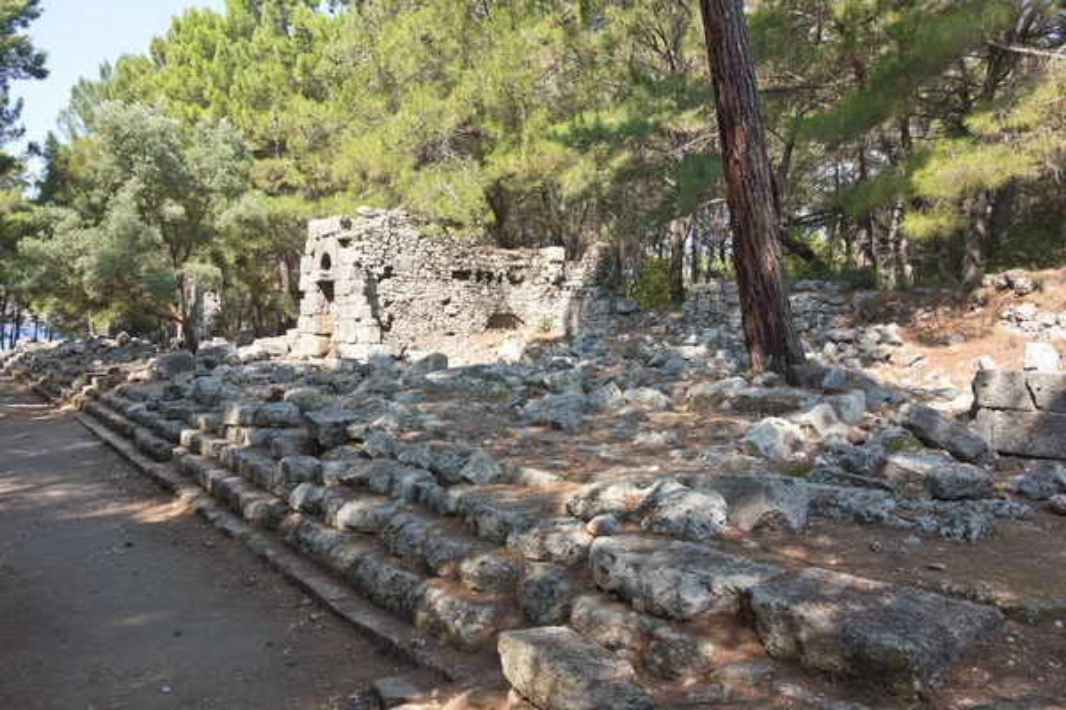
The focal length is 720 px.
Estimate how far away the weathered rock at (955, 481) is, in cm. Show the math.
Endpoints: (925, 483), (992, 483)
Physical span: about 38.6 cm
Span in the image = 992 - 925 = 67 px
Distance from the camera = focal length * physical span / span in the image = 720 * 38.6 / 67 = 414.8 cm
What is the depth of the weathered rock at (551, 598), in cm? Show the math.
Endpoints: (515, 592), (579, 592)
Physical span: about 29.3 cm
Span in the image = 579 - 515 = 64 px
Distance from the camera = focal length * physical span / span in the image = 720 * 29.3 / 64 = 329.6 cm
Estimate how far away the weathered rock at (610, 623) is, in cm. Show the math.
Endpoints: (571, 601), (652, 636)
Physical span: about 35.7 cm
Span in the image = sqrt((652 - 571)^2 + (636 - 601)^2) = 88 px
Distance from the camera = focal length * physical span / span in the image = 720 * 35.7 / 88 = 292.1 cm
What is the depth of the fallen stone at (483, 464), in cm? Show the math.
Endpoints: (468, 456), (499, 476)
Physical span: about 24.9 cm
Span in the image = sqrt((499 - 468)^2 + (476 - 456)^2) = 37 px
Distance from the camera = focal length * physical span / span in the image = 720 * 24.9 / 37 = 484.5 cm
